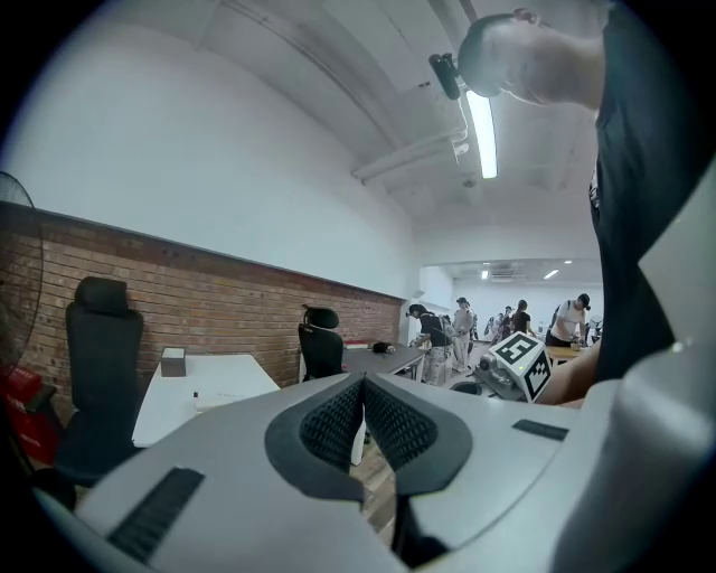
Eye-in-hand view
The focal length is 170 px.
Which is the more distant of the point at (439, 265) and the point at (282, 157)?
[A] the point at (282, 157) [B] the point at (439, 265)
[B] the point at (439, 265)
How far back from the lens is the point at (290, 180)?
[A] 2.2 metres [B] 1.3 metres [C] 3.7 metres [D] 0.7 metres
[B] 1.3 metres
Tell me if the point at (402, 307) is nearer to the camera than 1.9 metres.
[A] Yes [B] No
[B] No
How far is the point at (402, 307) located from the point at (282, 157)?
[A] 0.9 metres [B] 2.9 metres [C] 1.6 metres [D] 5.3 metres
[B] 2.9 metres
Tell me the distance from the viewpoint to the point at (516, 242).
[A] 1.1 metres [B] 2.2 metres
[B] 2.2 metres
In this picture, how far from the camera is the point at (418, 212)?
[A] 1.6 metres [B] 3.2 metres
[B] 3.2 metres
